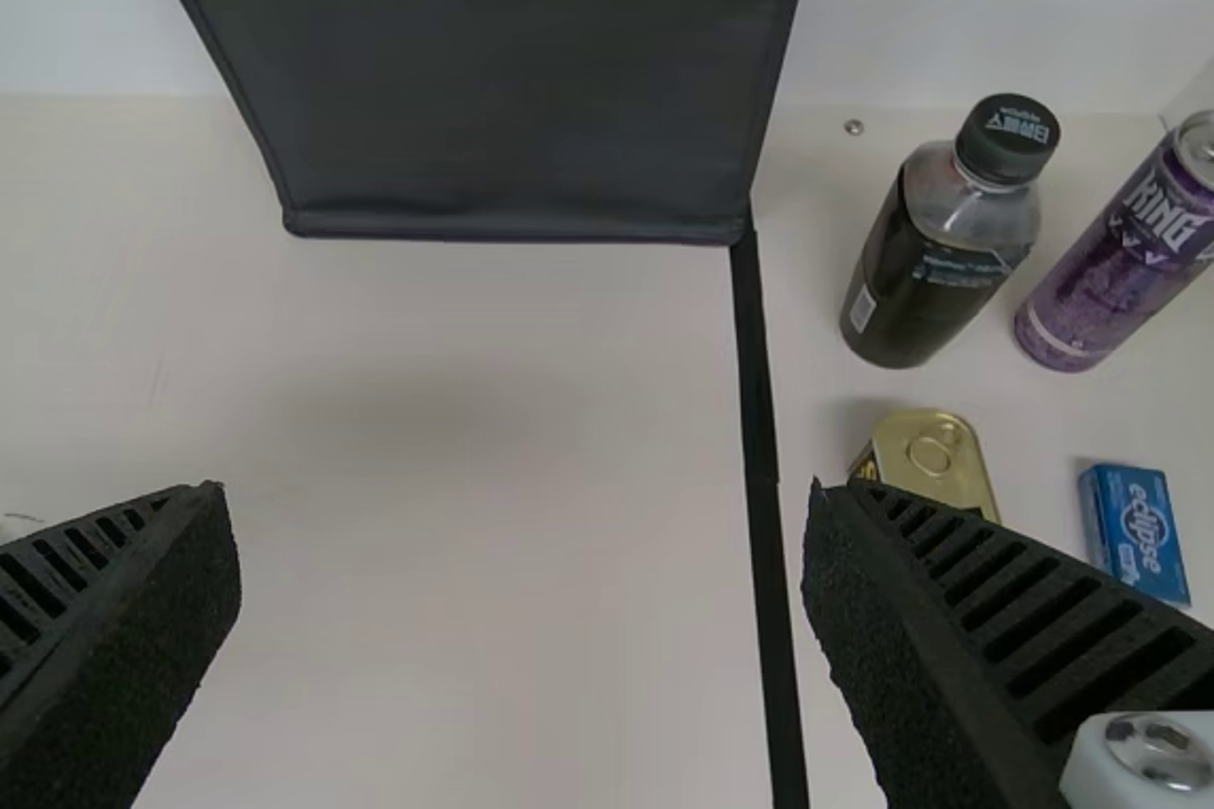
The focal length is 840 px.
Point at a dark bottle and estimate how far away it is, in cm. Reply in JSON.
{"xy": [958, 219], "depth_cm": 39.5}
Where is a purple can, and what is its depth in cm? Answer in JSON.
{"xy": [1185, 207], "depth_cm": 37.9}
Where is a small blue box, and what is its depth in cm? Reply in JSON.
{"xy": [1123, 500], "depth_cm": 45.1}
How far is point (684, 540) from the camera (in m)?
0.458
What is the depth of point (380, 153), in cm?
48.0
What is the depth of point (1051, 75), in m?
0.574
